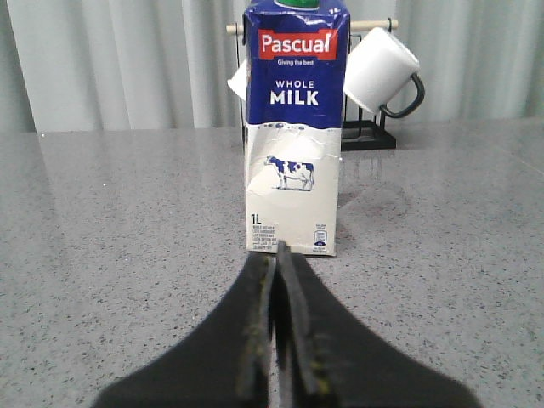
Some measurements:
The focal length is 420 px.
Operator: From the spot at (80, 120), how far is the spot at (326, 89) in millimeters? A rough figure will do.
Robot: 625
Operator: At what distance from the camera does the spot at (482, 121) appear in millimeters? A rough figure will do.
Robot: 748
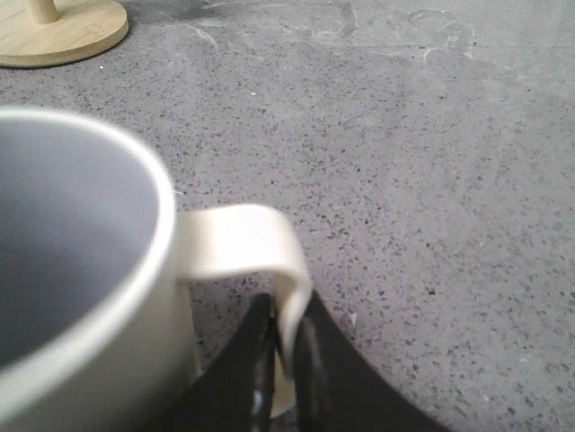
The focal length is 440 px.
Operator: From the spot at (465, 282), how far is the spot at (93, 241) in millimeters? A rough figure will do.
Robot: 143
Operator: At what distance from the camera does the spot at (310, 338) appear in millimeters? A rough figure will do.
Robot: 88
